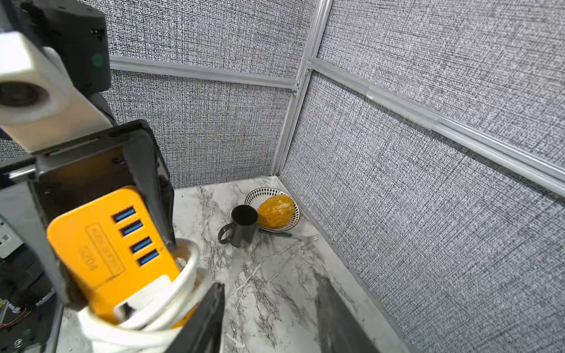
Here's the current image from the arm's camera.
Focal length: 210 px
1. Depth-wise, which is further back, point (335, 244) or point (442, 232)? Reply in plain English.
Point (335, 244).
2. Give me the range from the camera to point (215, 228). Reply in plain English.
About 67.3 centimetres.
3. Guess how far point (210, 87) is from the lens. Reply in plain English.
The camera is 67.5 centimetres from point (210, 87).
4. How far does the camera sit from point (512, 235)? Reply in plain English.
Around 42.3 centimetres.
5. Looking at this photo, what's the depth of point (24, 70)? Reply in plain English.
8.2 centimetres, roughly.
